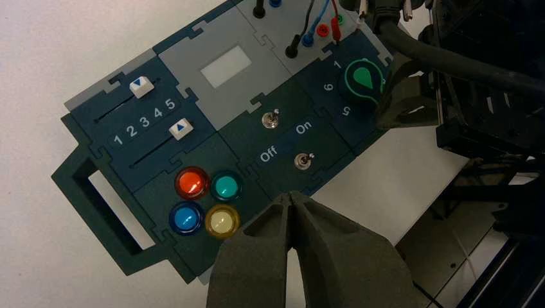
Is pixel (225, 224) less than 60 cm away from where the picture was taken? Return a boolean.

true

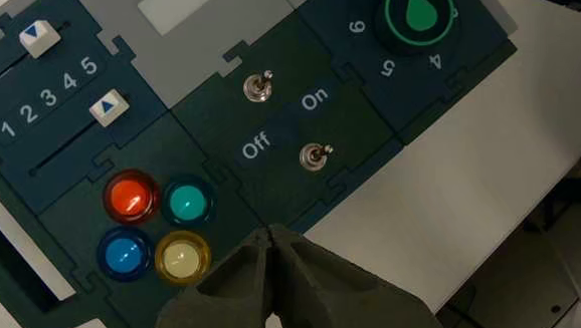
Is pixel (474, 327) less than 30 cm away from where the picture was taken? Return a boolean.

false

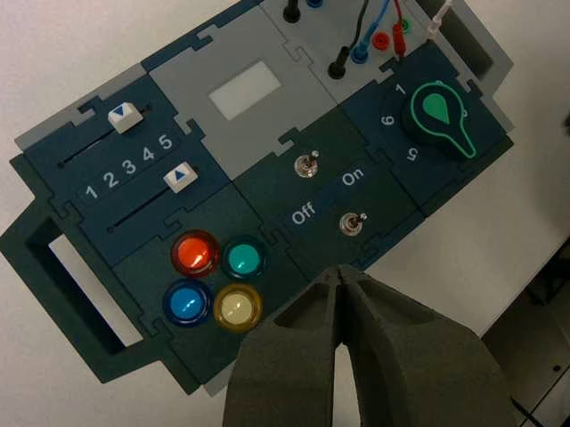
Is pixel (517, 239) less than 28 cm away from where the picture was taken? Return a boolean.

false

